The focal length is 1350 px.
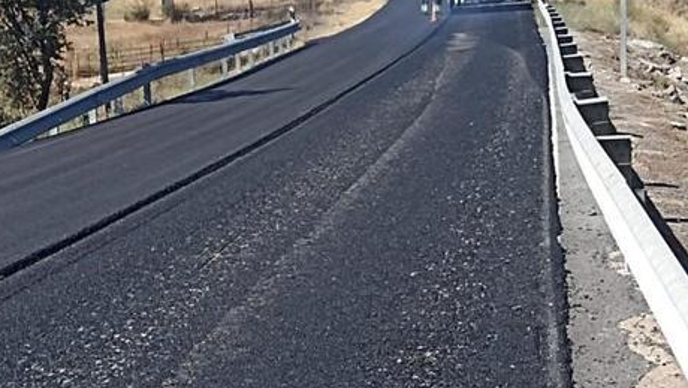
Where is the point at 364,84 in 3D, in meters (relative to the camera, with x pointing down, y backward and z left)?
(-1.77, -22.00, -0.33)

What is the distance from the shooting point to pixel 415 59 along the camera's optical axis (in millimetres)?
26754

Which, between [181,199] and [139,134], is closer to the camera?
[181,199]

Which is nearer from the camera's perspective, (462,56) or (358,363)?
(358,363)

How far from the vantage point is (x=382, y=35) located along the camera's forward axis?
3651cm

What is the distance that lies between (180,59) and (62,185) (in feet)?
39.5

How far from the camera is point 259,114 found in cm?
1870

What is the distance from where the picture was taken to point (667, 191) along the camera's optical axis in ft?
40.0

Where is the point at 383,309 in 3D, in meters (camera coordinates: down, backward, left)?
(0.63, -7.44, -0.22)

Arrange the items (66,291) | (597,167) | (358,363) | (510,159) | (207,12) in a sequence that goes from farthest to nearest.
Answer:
(207,12), (510,159), (597,167), (66,291), (358,363)

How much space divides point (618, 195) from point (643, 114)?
32.3ft

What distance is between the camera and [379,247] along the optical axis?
29.7 feet

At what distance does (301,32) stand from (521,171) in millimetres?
32818

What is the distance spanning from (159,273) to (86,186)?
4.29m

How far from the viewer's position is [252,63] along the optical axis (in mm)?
31141

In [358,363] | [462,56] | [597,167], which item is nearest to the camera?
[358,363]

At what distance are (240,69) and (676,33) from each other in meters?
16.8

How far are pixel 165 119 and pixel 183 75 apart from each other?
12046mm

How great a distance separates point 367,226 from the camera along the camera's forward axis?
9.82m

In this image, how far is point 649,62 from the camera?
2858 centimetres

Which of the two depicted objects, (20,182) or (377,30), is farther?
(377,30)

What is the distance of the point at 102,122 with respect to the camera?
20.1 m

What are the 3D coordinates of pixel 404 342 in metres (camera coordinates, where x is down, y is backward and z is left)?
(0.74, -6.77, -0.30)
